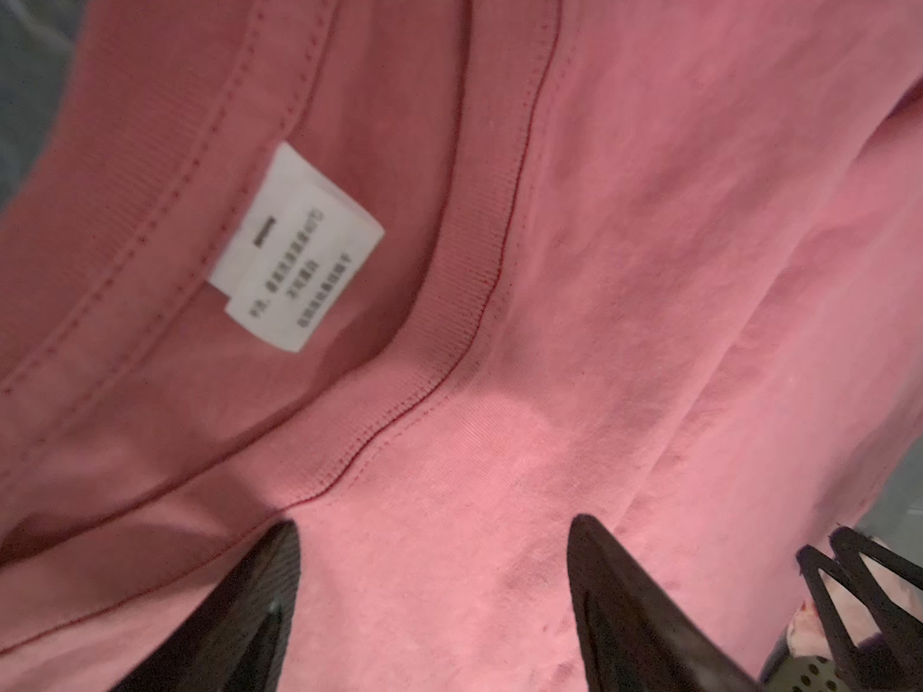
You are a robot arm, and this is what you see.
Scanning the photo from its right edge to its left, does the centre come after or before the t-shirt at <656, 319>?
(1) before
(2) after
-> 2
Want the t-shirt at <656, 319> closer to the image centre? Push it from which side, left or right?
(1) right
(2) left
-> 1
